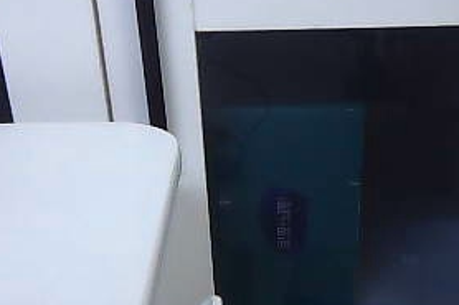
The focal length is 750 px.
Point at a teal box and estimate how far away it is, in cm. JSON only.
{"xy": [284, 164], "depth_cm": 64.9}
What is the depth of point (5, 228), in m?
0.40
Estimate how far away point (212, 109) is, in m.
0.62
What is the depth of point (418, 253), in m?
0.71
